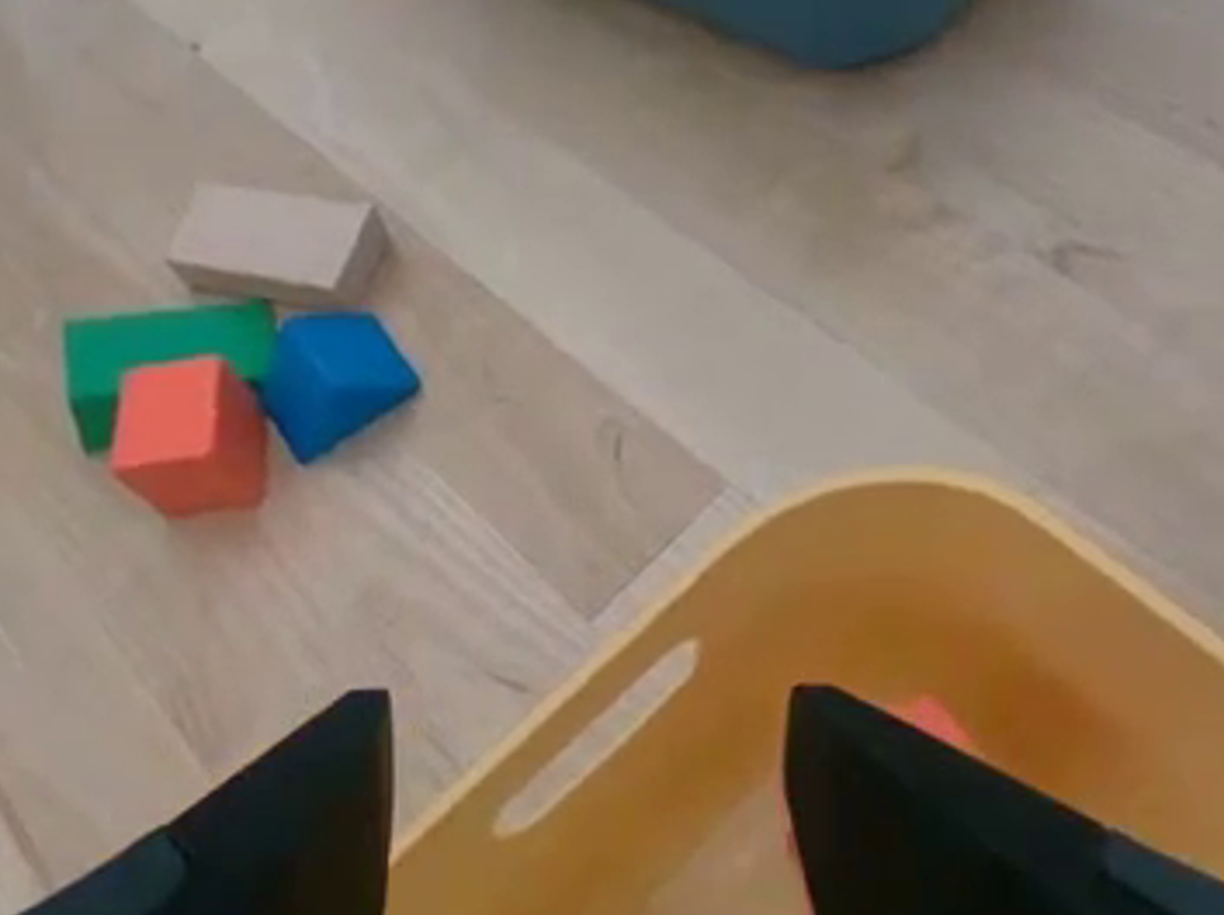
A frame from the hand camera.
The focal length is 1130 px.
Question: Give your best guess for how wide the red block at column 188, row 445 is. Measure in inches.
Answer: around 1.5 inches

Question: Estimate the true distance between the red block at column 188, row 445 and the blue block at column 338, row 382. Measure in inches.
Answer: around 1.6 inches

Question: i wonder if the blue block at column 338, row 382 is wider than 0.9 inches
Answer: yes

